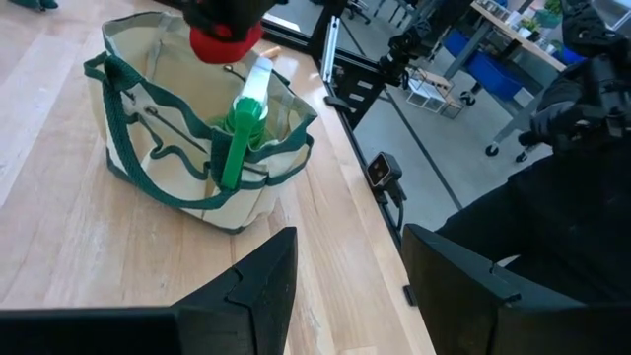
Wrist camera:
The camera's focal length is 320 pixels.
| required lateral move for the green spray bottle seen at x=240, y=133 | left |
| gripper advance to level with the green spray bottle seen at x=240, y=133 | 110 millimeters |
